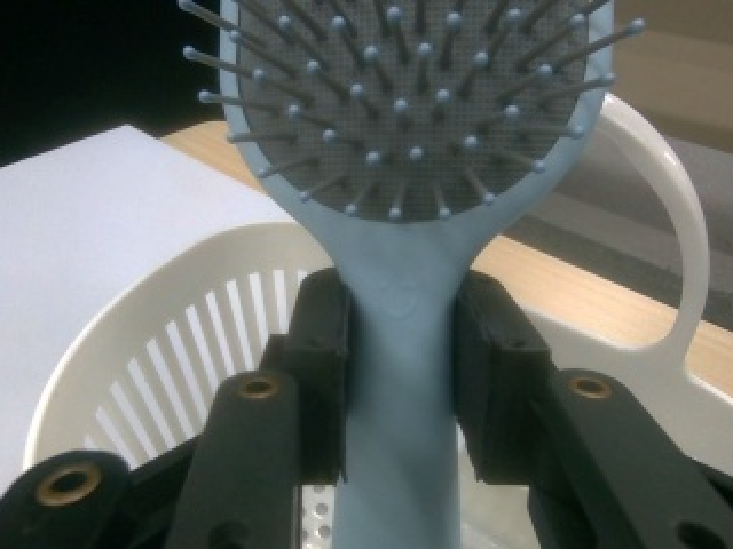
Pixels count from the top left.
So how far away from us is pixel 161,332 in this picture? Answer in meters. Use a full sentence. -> The distance from the camera to pixel 161,332 comes out to 0.144 m.
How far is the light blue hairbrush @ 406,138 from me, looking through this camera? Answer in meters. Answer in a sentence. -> In camera coordinates, the light blue hairbrush @ 406,138 has a depth of 0.083 m.
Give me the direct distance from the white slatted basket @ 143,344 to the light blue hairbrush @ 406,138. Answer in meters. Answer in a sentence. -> Measured point to point, the white slatted basket @ 143,344 and the light blue hairbrush @ 406,138 are 0.099 m apart.
